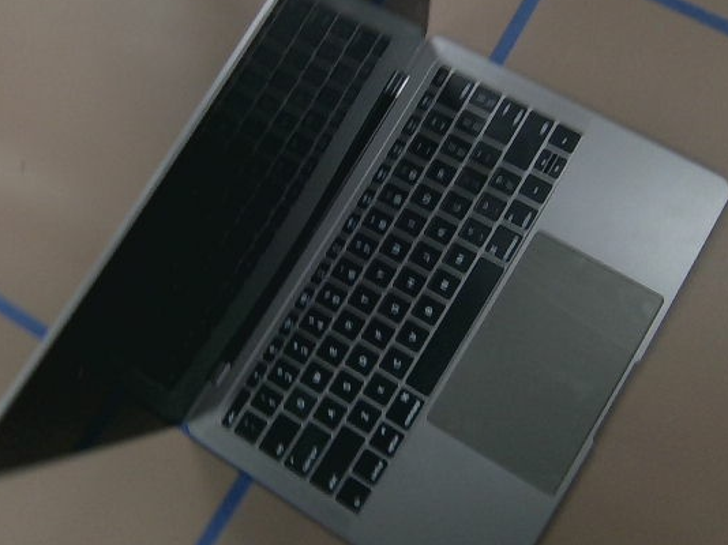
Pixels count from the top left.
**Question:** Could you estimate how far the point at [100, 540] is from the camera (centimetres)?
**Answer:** about 38.6 cm

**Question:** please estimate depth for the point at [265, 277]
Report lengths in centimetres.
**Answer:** about 34.9 cm

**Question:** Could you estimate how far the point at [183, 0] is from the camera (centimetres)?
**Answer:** about 44.1 cm

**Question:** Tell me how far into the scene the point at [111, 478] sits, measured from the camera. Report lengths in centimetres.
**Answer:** about 39.1 cm

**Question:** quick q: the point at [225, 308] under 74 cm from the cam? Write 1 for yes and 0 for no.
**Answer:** 1

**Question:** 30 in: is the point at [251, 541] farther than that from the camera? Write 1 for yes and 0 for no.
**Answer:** 0

